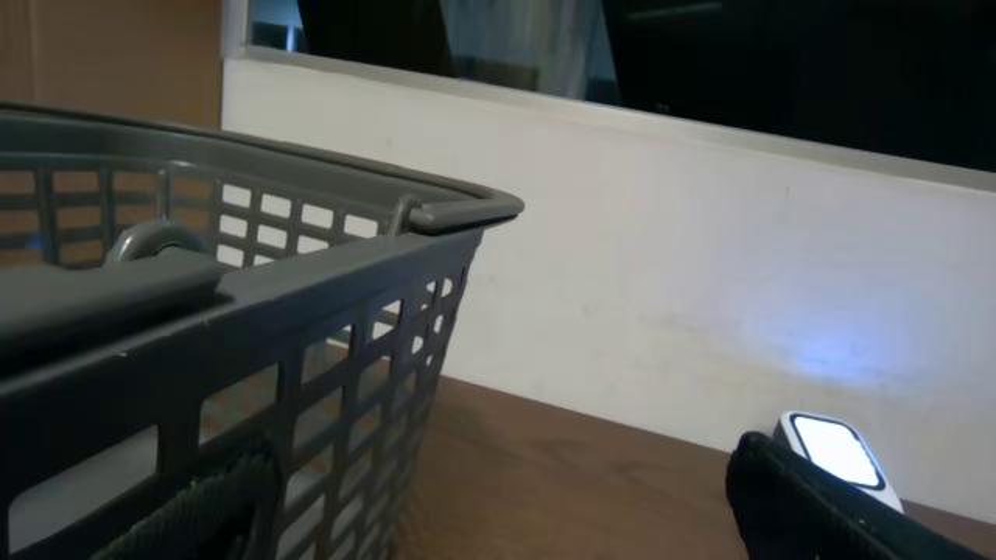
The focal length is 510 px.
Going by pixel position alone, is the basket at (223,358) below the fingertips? no
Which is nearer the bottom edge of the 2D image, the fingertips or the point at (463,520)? the point at (463,520)
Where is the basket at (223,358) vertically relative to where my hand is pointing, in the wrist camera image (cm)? 2.2 up
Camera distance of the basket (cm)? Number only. 8.6
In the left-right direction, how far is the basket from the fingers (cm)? 4.7 to the left
